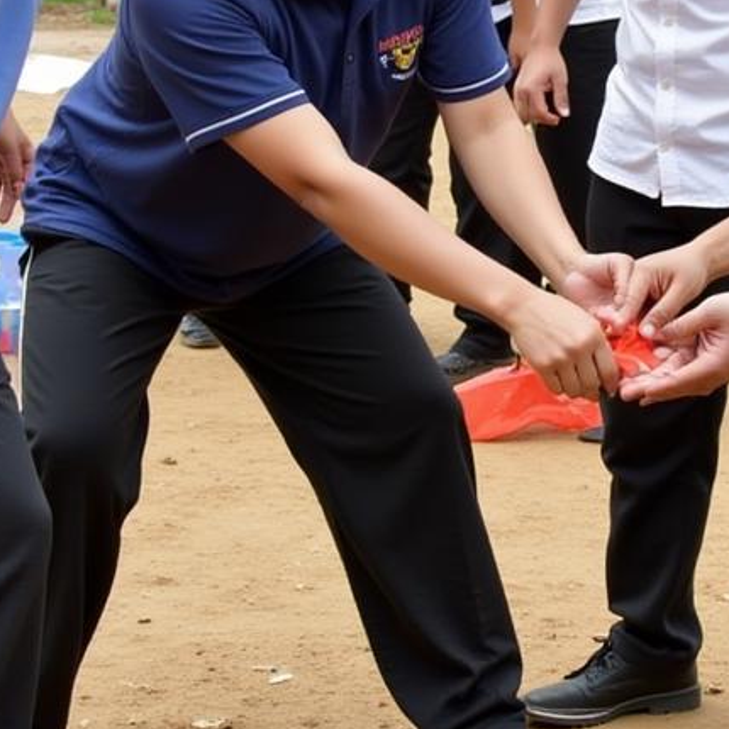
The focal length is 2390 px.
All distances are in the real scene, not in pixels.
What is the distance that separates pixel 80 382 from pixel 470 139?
2.68ft

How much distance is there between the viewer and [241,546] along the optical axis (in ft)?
19.8

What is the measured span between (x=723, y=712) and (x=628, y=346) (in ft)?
3.86

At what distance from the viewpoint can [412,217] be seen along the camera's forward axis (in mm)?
3741

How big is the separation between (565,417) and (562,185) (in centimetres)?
70

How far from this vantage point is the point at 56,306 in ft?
13.8

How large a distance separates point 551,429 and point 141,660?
2355mm

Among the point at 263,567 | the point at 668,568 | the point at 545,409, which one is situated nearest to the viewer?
the point at 668,568

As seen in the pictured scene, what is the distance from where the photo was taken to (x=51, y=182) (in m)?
4.34

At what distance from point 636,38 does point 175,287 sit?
4.37 ft

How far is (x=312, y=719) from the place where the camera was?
15.9 feet

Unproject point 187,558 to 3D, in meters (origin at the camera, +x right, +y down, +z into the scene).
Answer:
(-0.43, 0.48, 5.93)

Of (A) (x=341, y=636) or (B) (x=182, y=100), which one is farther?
(A) (x=341, y=636)

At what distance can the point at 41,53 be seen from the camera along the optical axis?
14.6m

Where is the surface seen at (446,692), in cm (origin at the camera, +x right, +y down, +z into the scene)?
(15, 59, 434)

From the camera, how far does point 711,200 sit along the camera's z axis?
4.79 meters

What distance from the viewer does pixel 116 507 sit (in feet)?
13.7

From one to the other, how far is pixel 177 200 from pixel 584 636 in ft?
5.48

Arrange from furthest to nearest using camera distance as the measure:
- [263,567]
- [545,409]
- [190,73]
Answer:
[545,409]
[263,567]
[190,73]

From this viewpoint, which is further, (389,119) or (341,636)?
(341,636)

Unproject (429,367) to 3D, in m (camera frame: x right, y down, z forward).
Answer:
(0.12, 0.00, 4.24)

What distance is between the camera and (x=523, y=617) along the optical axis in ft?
17.9
